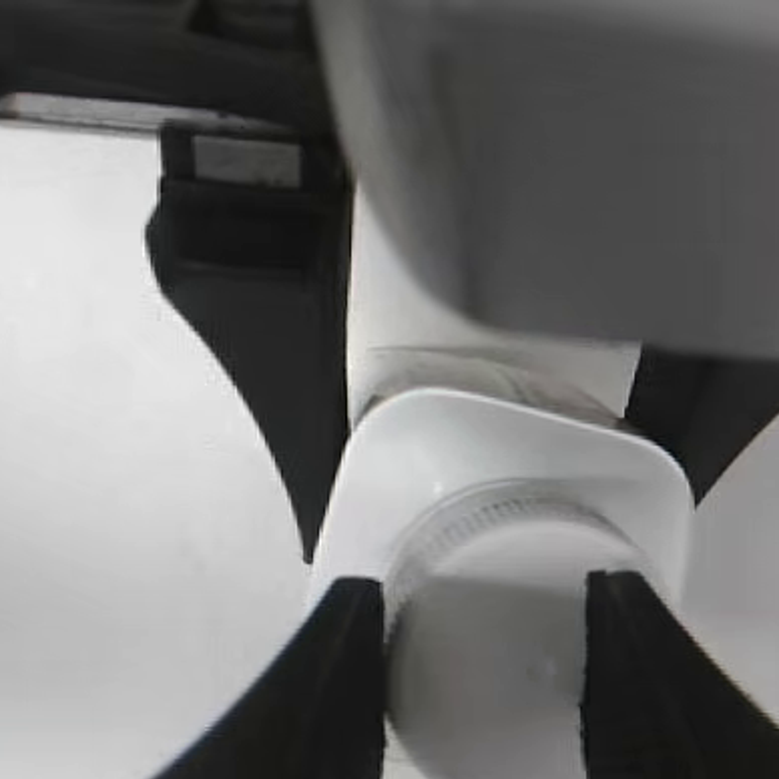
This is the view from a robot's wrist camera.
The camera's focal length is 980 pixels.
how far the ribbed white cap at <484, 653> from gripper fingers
0.9 centimetres
